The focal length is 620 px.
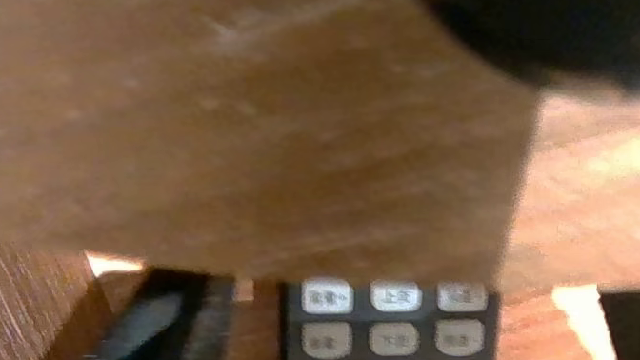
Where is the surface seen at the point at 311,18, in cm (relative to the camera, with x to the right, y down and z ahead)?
(0.0, -1.1, 4.3)

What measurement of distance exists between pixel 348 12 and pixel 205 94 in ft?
0.037

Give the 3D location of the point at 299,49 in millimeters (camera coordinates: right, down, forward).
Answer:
(-1, -9, 44)

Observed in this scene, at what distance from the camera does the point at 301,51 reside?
44 mm

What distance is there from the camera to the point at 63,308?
0.129 m

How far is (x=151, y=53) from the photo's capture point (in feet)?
0.143

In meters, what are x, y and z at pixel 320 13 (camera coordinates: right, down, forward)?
(0.000, -0.011, 0.043)

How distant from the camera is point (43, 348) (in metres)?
0.122

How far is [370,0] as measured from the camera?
0.043 m

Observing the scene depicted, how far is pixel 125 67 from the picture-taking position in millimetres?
44

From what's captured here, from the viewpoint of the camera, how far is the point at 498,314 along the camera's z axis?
4.99 inches

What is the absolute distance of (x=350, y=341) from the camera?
0.125 metres

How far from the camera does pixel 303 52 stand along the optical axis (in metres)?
0.044
